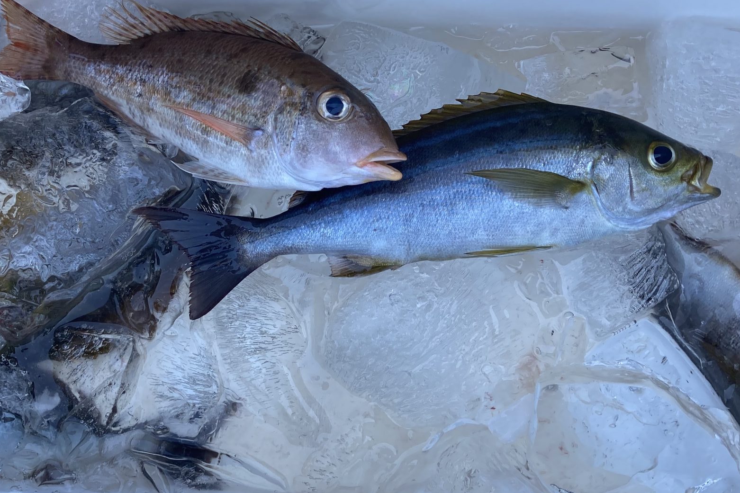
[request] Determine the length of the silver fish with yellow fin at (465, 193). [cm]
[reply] 30.7
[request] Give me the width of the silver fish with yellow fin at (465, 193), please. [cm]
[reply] 8.4
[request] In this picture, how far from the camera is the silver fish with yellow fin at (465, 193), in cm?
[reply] 49.8
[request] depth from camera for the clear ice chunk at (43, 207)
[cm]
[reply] 53.6
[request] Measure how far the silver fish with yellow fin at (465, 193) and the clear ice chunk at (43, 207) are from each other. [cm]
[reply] 25.9
